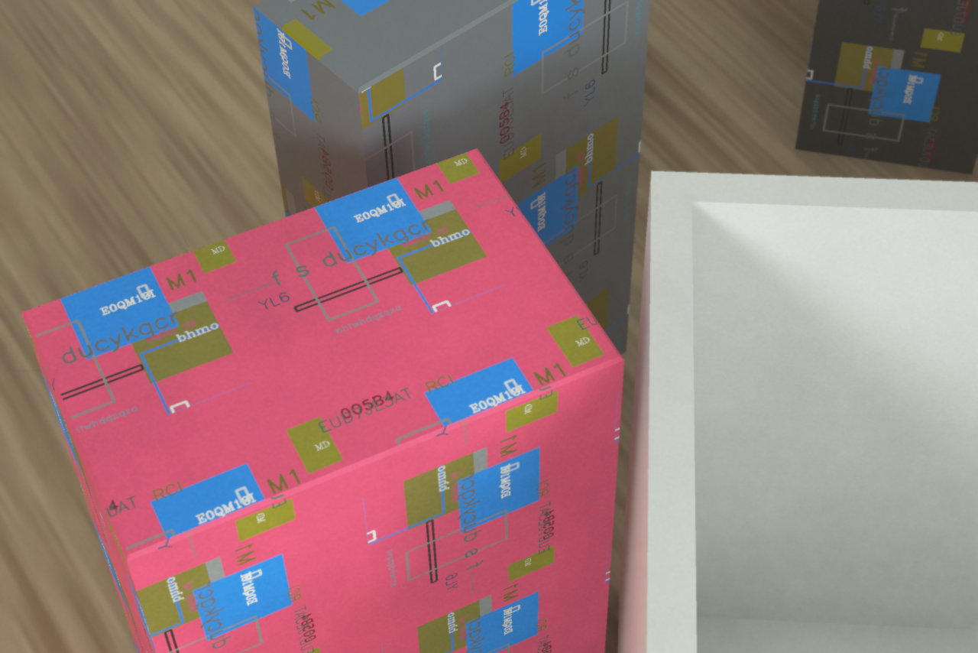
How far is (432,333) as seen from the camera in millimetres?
354

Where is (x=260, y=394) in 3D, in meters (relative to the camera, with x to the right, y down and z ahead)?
(-0.044, 0.013, 0.346)

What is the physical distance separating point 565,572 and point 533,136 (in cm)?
11.4

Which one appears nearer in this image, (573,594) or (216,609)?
(216,609)

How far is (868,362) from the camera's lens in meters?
0.40

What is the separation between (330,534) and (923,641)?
0.695 feet

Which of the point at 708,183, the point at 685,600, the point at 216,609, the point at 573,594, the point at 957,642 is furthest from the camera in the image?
the point at 957,642

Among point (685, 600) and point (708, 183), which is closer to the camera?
point (685, 600)

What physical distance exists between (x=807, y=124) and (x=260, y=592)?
320 millimetres

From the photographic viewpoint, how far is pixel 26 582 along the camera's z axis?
1.669 feet

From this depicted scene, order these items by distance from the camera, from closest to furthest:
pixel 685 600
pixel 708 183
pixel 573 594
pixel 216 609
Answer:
pixel 685 600, pixel 216 609, pixel 708 183, pixel 573 594

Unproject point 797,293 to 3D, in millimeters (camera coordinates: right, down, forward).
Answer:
(67, -7, 386)

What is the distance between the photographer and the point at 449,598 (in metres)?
0.39

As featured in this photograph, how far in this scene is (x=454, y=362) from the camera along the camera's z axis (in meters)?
0.35

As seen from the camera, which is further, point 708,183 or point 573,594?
point 573,594

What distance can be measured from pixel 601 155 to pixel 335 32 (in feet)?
0.33

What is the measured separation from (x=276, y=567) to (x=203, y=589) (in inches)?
0.59

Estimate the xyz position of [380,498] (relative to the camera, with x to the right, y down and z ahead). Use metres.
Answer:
(-0.021, 0.033, 0.346)

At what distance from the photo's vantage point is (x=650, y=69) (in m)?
0.64

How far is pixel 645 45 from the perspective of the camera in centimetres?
45.9

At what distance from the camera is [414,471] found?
13.56 inches

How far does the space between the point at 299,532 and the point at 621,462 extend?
0.673 ft

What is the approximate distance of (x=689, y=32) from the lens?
65.4 centimetres
